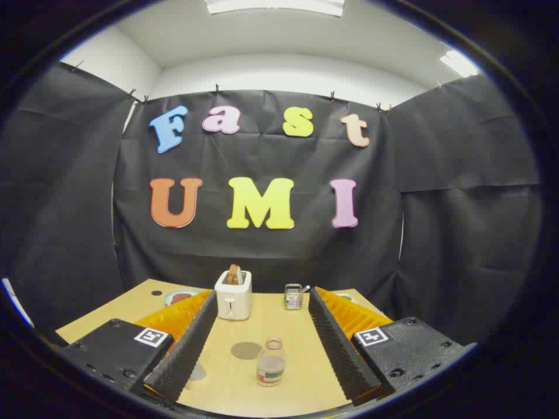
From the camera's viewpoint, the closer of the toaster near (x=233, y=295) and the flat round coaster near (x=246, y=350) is the flat round coaster.
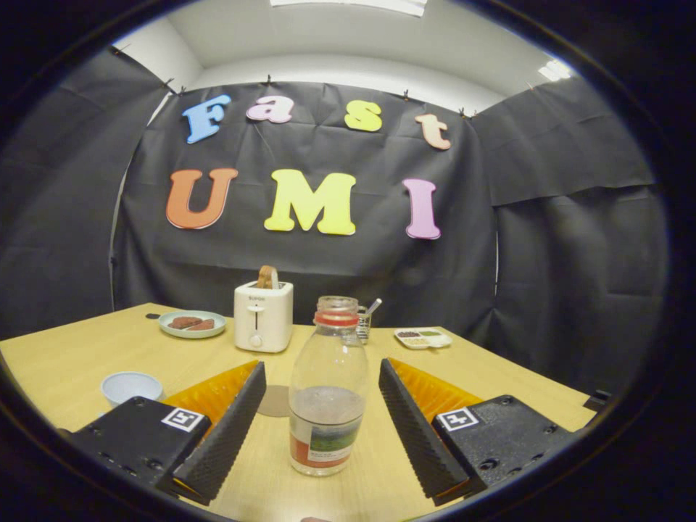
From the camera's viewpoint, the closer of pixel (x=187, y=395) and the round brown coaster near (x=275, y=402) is pixel (x=187, y=395).
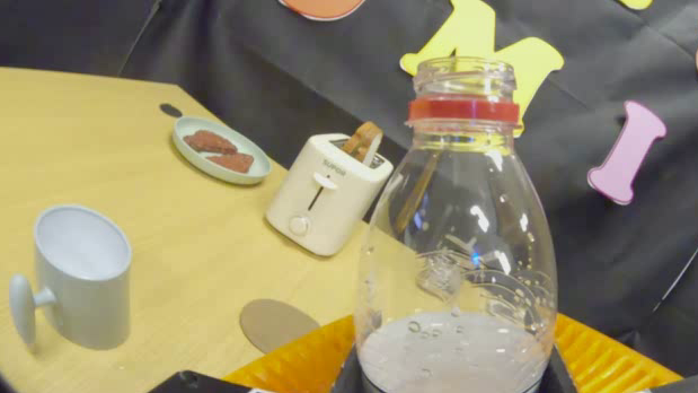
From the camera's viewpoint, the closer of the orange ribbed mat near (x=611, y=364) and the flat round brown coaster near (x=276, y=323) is the orange ribbed mat.
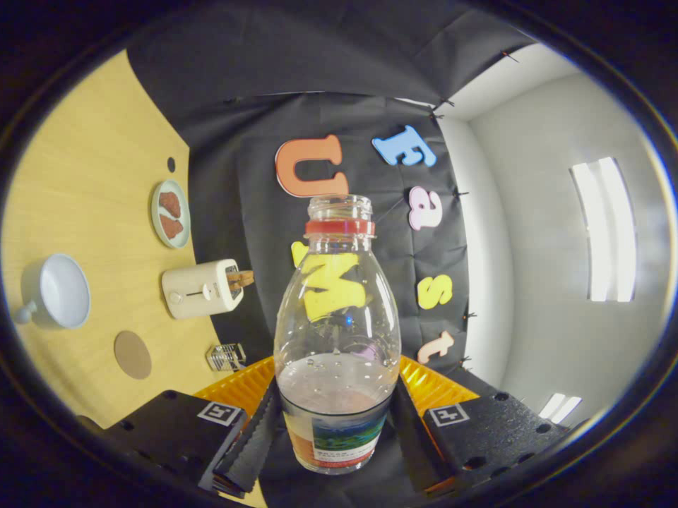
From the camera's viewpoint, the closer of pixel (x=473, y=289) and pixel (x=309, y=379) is pixel (x=309, y=379).
